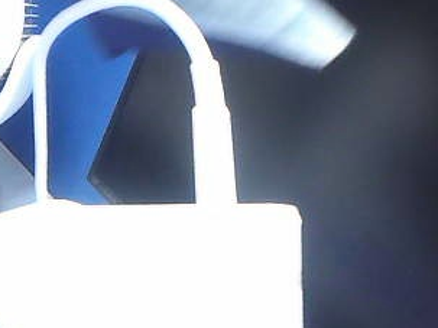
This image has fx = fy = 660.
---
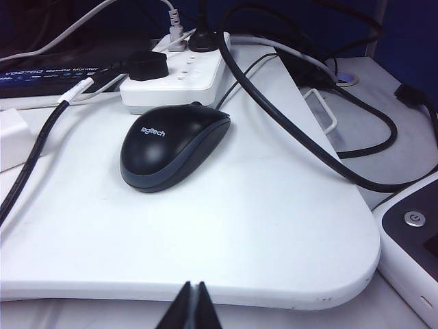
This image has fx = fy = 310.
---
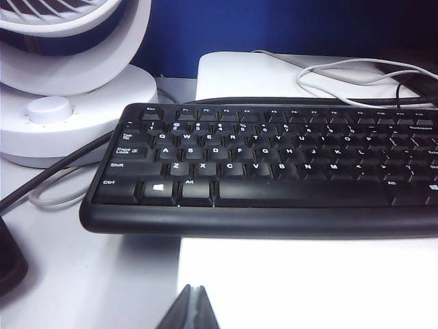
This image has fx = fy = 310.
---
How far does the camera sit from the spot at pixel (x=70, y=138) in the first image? 30.1 inches
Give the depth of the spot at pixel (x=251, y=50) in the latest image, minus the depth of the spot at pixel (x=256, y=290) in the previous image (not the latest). 13.8 inches
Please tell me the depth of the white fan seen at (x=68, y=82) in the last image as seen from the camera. 13.1 inches
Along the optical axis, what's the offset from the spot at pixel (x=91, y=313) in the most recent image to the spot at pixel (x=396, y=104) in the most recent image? 5.7 inches
